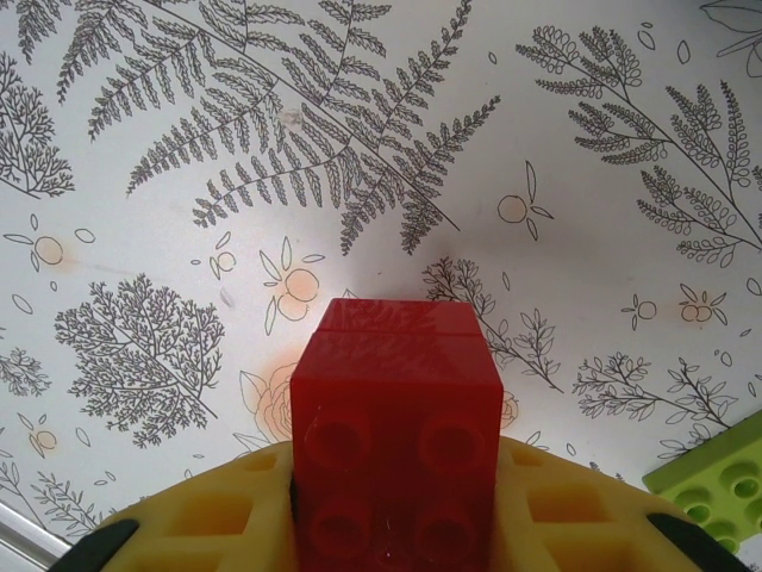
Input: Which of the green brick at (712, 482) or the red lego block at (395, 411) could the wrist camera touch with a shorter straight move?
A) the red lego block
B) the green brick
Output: A)
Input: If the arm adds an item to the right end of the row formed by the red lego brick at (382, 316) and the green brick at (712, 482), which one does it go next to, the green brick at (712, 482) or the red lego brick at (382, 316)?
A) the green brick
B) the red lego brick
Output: A)
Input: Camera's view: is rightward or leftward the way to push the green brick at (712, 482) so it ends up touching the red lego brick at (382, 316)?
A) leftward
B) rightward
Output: A)
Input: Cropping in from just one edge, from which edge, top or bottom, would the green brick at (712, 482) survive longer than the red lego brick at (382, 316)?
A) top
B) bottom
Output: A)
